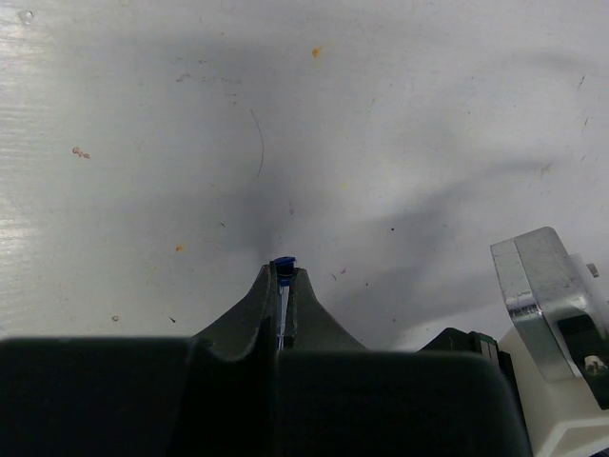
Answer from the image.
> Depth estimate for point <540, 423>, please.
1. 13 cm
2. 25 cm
1.
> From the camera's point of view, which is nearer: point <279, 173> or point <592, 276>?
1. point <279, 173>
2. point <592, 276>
2.
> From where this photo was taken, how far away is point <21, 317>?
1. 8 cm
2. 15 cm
2.
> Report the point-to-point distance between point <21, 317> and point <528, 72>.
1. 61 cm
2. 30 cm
2.
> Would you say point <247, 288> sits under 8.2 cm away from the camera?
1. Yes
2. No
2.
